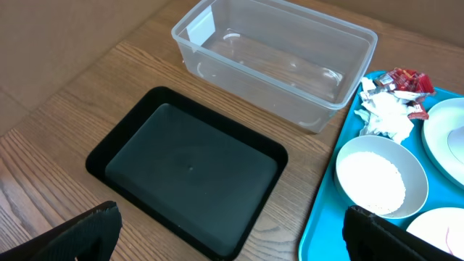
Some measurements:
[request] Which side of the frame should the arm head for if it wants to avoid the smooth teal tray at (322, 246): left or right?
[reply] left
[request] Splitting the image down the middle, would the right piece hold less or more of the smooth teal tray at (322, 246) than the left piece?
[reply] more
